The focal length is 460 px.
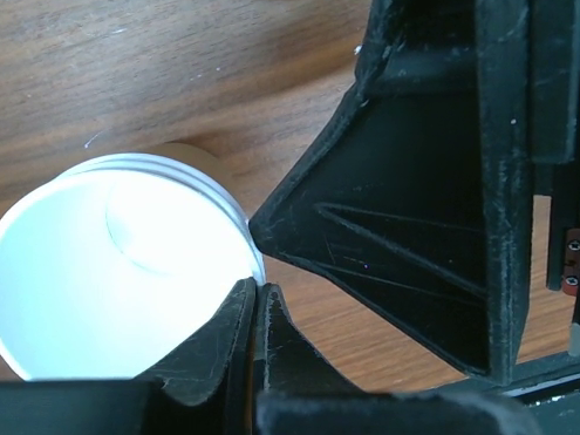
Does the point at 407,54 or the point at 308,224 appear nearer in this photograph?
the point at 407,54

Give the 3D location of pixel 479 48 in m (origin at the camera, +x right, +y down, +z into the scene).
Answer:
(0.023, -0.020, 0.054)

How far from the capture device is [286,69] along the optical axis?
0.764 ft

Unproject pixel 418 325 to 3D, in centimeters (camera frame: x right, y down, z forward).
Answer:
(3.0, 2.5, 10.5)

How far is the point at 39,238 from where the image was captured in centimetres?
13.7

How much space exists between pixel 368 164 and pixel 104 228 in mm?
106

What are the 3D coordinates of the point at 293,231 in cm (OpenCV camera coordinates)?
(0.1, 0.4, 12.7)

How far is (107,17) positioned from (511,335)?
0.220 meters

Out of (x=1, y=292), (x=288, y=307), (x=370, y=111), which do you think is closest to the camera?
(x=370, y=111)

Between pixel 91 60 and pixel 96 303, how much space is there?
0.130 metres

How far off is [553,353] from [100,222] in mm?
305

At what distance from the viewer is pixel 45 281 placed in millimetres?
145

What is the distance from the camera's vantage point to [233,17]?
222 millimetres

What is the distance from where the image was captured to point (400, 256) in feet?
0.346

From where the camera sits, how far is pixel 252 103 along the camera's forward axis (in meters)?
0.237

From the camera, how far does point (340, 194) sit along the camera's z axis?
10.8cm

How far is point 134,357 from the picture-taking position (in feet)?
0.515

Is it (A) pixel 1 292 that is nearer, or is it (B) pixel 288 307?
(A) pixel 1 292

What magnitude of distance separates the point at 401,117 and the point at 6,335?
0.126m

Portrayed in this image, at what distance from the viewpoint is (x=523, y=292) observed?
0.272ft

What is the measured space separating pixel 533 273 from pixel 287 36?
20.7cm

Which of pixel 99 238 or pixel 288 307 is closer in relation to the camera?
pixel 99 238

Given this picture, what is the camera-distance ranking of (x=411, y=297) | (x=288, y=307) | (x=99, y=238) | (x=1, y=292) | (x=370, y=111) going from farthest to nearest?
1. (x=288, y=307)
2. (x=99, y=238)
3. (x=1, y=292)
4. (x=411, y=297)
5. (x=370, y=111)
